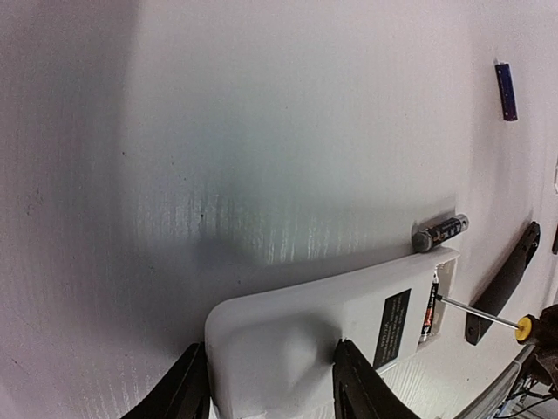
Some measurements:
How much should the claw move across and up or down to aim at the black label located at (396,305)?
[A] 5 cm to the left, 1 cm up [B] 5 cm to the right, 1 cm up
B
